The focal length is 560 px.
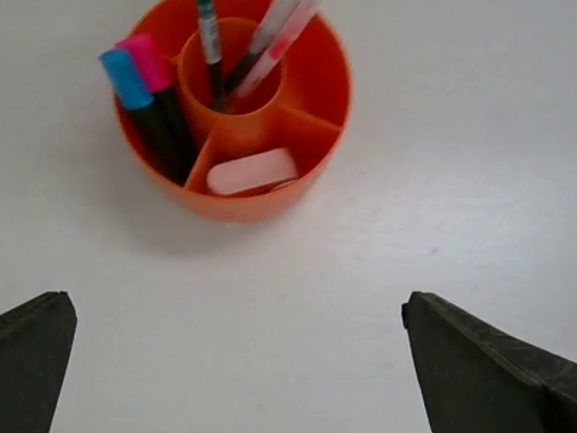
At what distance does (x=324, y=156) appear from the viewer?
339 mm

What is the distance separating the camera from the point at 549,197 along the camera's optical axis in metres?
0.452

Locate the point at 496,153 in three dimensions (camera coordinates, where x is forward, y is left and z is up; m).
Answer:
(0.457, -0.166, 0.050)

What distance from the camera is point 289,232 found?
0.429 m

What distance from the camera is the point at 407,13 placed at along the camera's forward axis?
1.571ft

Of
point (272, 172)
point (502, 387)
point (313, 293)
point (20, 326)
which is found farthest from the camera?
point (313, 293)

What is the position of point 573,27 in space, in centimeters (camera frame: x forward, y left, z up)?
(48.8, -24.0, 15.9)

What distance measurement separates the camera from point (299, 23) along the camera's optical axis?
304 mm

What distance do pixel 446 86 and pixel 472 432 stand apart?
1.312ft

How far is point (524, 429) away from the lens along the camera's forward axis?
85 mm

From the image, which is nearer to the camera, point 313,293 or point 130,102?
point 130,102

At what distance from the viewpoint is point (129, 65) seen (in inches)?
12.75

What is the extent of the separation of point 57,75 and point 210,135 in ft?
0.601

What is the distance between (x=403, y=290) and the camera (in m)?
0.426

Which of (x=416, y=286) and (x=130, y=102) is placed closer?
(x=130, y=102)

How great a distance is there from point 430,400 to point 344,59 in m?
0.270

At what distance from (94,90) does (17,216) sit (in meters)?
0.116

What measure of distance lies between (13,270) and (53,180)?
0.074m

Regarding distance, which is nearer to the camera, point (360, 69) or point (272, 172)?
point (272, 172)

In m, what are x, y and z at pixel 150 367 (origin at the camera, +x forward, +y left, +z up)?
(0.398, 0.101, -0.110)

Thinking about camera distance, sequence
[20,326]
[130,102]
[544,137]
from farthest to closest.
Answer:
[544,137] → [130,102] → [20,326]

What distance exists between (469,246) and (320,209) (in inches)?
4.66

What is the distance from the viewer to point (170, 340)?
0.403 meters
